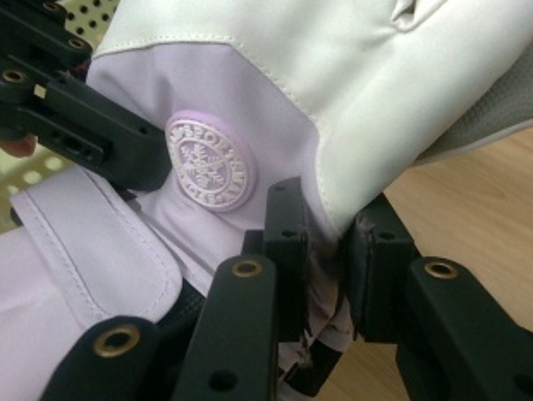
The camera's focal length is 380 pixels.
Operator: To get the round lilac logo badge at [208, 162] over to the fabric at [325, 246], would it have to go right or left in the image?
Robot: right
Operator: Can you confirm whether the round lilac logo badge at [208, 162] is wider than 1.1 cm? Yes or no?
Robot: yes
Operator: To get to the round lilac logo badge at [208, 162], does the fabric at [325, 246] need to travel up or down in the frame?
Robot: up
